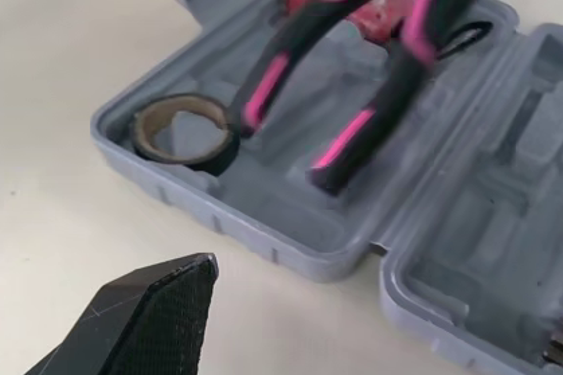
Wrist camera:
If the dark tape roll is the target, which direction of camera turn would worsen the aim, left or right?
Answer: right
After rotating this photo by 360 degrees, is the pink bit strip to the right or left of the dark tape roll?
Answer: right
